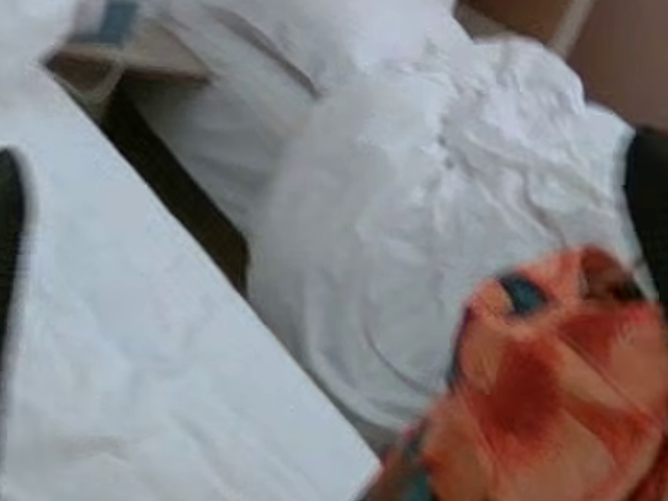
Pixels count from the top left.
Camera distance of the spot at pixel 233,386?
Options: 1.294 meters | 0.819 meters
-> 0.819 meters
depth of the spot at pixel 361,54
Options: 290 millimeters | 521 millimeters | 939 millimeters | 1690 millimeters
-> 1690 millimeters
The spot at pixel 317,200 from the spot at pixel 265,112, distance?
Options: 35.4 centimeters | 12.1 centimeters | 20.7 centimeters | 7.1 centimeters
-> 35.4 centimeters
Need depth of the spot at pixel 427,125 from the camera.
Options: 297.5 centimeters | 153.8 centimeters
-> 153.8 centimeters
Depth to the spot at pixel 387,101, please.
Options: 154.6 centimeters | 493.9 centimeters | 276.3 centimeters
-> 154.6 centimeters
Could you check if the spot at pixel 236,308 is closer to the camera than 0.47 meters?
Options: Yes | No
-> No
